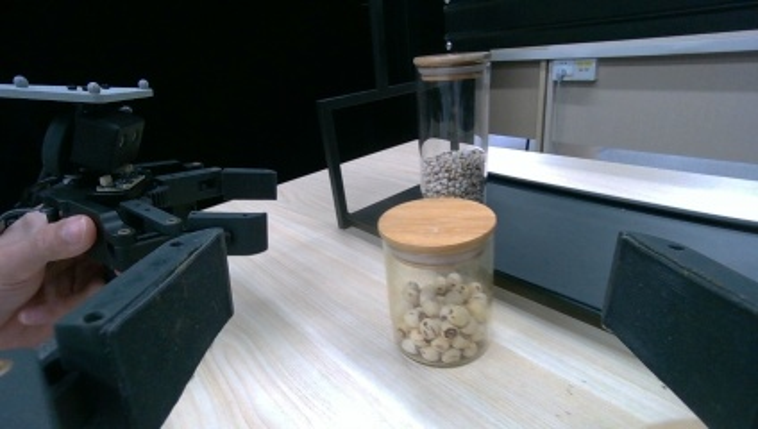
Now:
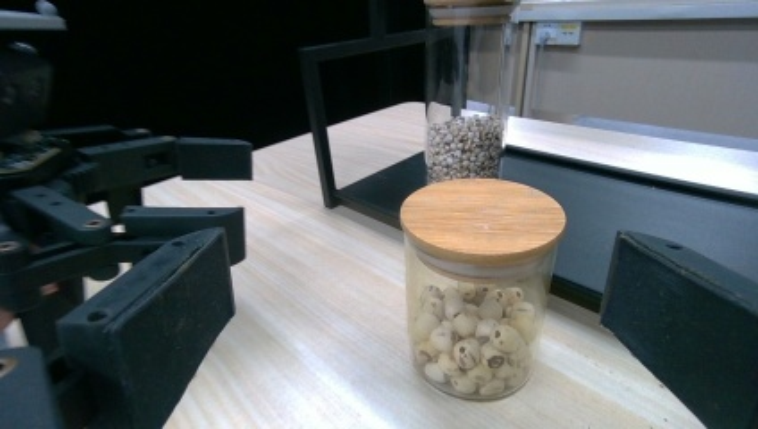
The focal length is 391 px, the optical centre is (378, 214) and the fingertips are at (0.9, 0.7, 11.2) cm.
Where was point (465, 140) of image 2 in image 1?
[450, 170]
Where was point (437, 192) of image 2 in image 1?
[409, 208]
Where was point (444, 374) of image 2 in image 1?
[415, 346]
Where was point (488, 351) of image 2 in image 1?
[445, 325]
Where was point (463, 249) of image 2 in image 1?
[415, 243]
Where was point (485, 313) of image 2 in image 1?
[448, 300]
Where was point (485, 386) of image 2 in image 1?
[445, 354]
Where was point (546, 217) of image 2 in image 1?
[480, 222]
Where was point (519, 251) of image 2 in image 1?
[453, 243]
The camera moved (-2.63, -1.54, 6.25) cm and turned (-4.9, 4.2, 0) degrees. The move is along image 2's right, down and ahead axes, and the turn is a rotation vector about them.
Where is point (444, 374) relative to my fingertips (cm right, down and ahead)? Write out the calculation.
Match in image 1: (415, 346)
Lens distortion: small
Corrected for the turn = (415, 346) rotated by (4.9, -4.2, 0) degrees = (386, 309)
Disparity in y = 309 - 374 = -65 px
Pixels from centre = 309 - 214 = 95 px
Depth = (focal length * move down - pixels from centre * move ahead) / disparity = (391 * (-1.54) - 95 * 6.25) / (-65) = (-602.14 - 593.75) / (-65) = -1195.89 / (-65) = 18.4 cm
Right of the camera = (x - centre x) * depth / focal length = (444 - 378) * 18.4 / 391 = 3.1 cm
Down from the camera = (y - centre y) * depth / focal length = (374 - 214) * 18.4 / 391 = 7.5 cm
From the fingertips = (right, down, depth) - fingertips = (3.1, 7.5, 18.4) - (0.9, 0.7, 11.2) = (2.2, 6.8, 7.2) cm
Would the fingertips close on that exact spot? no
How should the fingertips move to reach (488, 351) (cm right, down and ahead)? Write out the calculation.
Match in image 1: (445, 325)
Lens distortion: small
Corrected for the turn = (445, 325) rotated by (4.9, -4.2, 0) degrees = (415, 289)
Disparity in x = 415 - 488 = -73 px
Pixels from centre = 415 - 378 = 37 px
Depth = (focal length * move right - pixels from centre * move ahead) / disparity = (391 * (-2.63) - 37 * 6.25) / (-73) = (-1028.33 - 231.25) / (-73) = -1259.58 / (-73) = 17.3 cm
Right of the camera = (x - centre x) * depth / focal length = (488 - 378) * 17.3 / 391 = 4.9 cm
Down from the camera = (y - centre y) * depth / focal length = (351 - 214) * 17.3 / 391 = 6.1 cm
From the fingertips = (right, down, depth) - fingertips = (4.9, 6.1, 17.3) - (0.9, 0.7, 11.2) = (4.0, 5.4, 6.1) cm
Would the fingertips close on that exact spot? no
